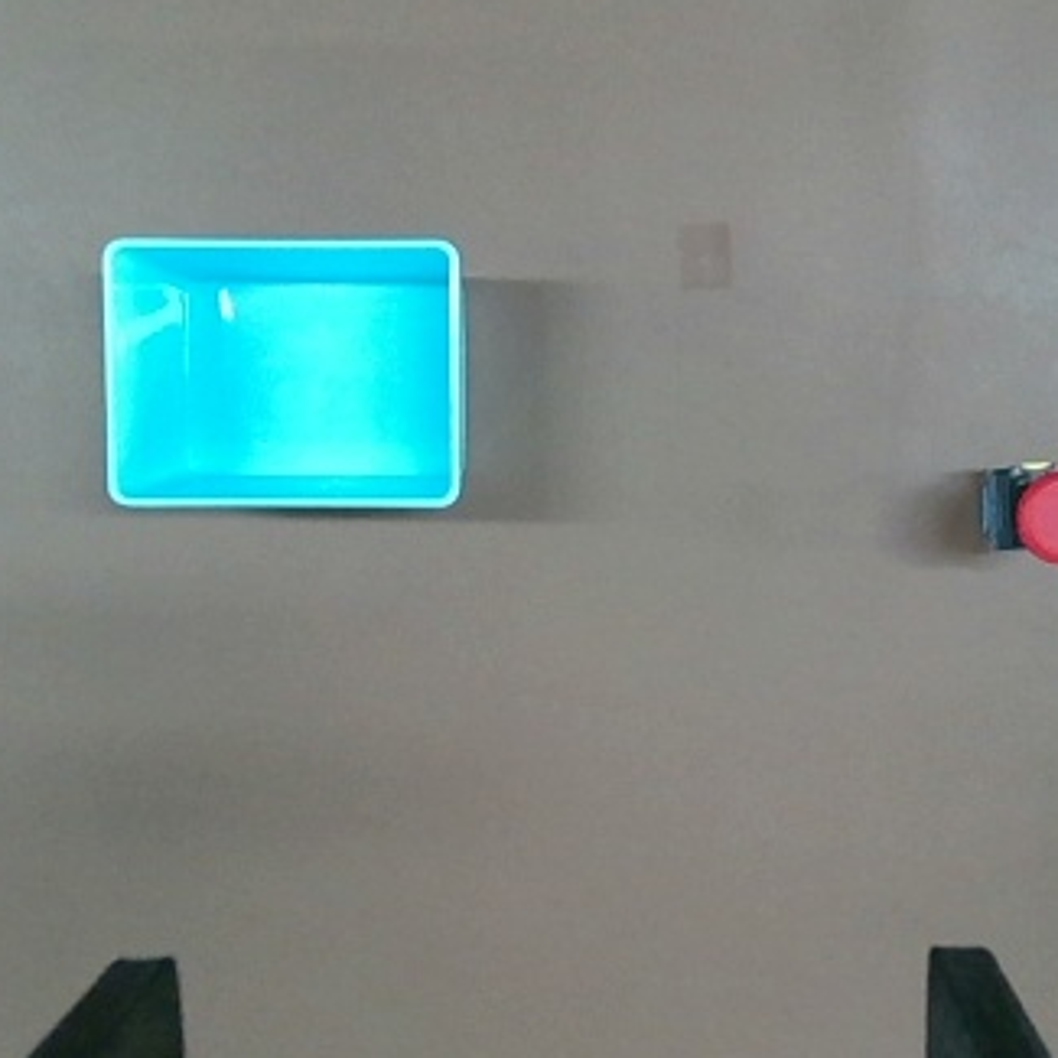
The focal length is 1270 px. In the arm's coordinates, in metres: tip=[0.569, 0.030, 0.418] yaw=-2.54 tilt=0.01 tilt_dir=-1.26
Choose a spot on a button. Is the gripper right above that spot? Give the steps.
Button: at (1056, 519)
Going straight down, the gripper lands at: (618, 568)
Gap right in the picture ≈ 0.181 m
Gap up in the picture ≈ 0.026 m
Picture right, in the arm's axes = (cos(yaw), sin(yaw)) = (cos(-2.54), sin(-2.54)) = (-0.824, -0.566)
Picture up, in the arm's axes = (-sin(yaw), cos(yaw)) = (0.566, -0.824)
Move = gap right × picture right + gap up × picture up = 0.181 × (-0.824, -0.566) + 0.026 × (0.566, -0.824) = (-0.134, -0.124) m
Goal = tip + move = (0.569, 0.030) + (-0.134, -0.124) = (0.435, -0.094) m
Distance to move = √((-0.134)² + (-0.124)²) = 0.183 m
Lined up (within 0.02 m)? 0.183 ≥ 0.02, so no
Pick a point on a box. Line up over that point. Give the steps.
Box: at (278, 252)
Going straight down, the gripper lands at: (618, 568)
Gap right in the picture ≈ -0.136 m
Gap up in the picture ≈ 0.142 m
Picture right, in the arm's axes = (cos(yaw), sin(yaw)) = (cos(-2.54), sin(-2.54)) = (-0.824, -0.566)
Picture up, in the arm's axes = (-sin(yaw), cos(yaw)) = (0.566, -0.824)
Move = gap right × picture right + gap up × picture up = -0.136 × (-0.824, -0.566) + 0.142 × (0.566, -0.824) = (0.192, -0.040) m
Goal = tip + move = (0.569, 0.030) + (0.192, -0.040) = (0.761, -0.010) m
Distance to move = √(0.192² + (-0.040)²) = 0.196 m
Lined up before the move (within 0.02 m)? 0.196 ≥ 0.02, so no
